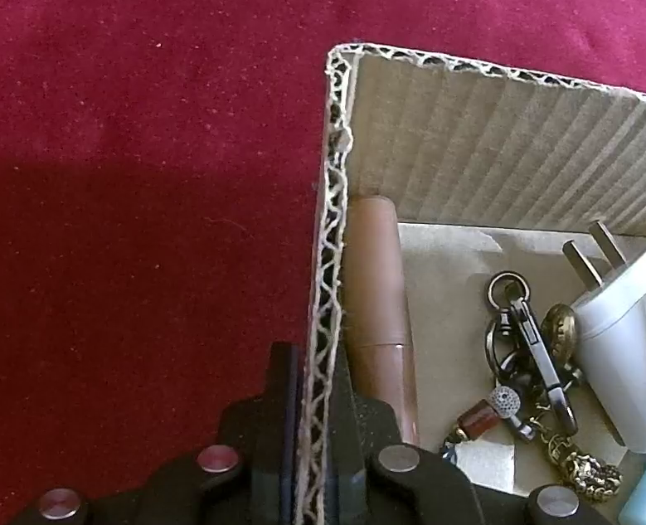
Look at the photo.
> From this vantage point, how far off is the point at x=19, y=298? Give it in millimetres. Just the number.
171
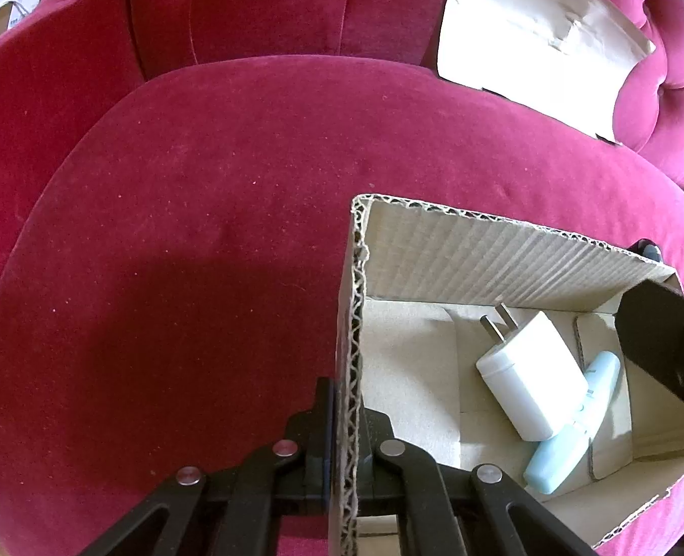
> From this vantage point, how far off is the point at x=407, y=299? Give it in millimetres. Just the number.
174
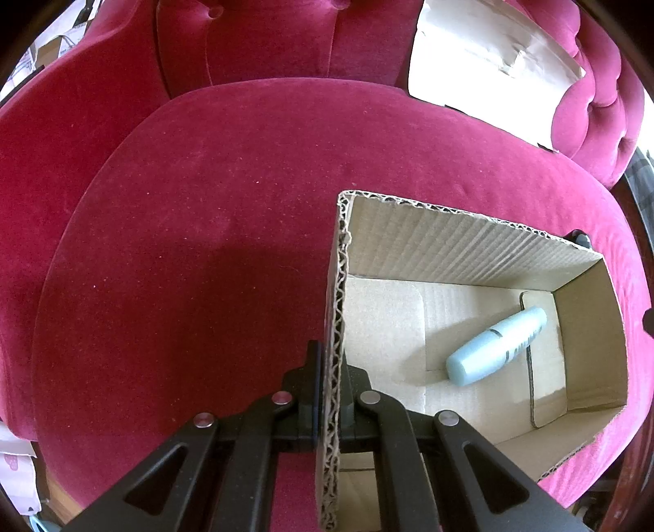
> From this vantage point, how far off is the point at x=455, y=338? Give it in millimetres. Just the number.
163
